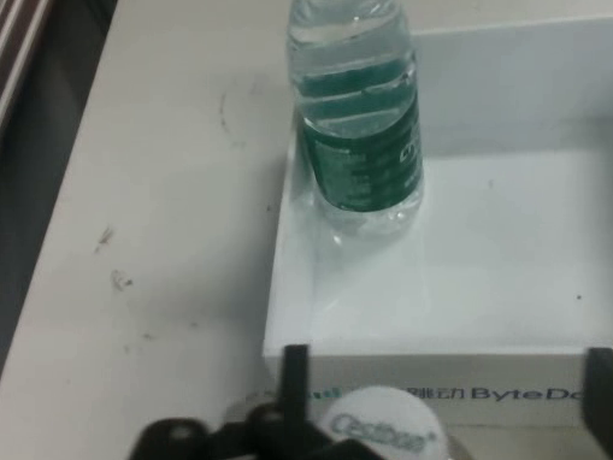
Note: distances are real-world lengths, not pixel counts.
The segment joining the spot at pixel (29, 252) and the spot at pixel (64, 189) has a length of 37.6 centimetres.
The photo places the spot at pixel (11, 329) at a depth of 79.2 centimetres.
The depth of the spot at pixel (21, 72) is 71.9 centimetres.
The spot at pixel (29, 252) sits 83.4 centimetres from the camera.
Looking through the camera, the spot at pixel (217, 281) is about 43.0 centimetres away.
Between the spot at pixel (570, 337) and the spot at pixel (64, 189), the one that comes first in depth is the spot at pixel (570, 337).
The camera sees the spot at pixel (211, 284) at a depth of 42.9 centimetres.
